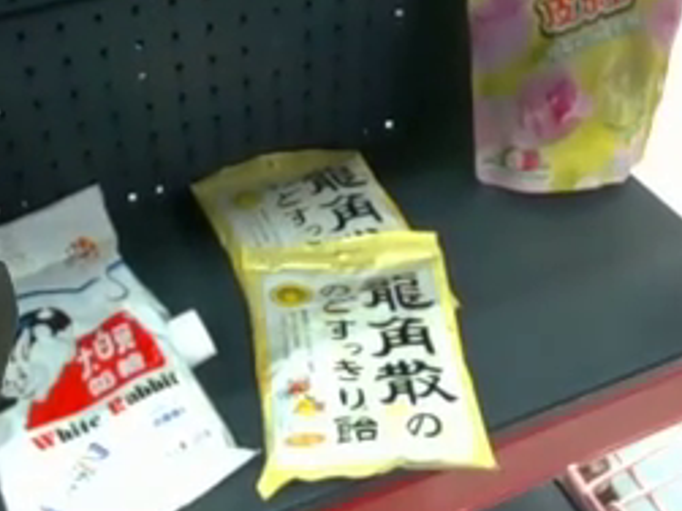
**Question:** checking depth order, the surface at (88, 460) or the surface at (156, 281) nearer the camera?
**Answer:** The surface at (88, 460).

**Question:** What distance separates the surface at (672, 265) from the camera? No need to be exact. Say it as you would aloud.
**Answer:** Sixty-four centimetres.

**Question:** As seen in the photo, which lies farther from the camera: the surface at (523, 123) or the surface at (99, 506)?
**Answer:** The surface at (523, 123).

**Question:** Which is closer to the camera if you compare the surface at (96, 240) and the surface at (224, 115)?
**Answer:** The surface at (96, 240).

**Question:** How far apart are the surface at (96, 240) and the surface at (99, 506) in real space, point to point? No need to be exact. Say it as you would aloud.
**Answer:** Eighteen centimetres.

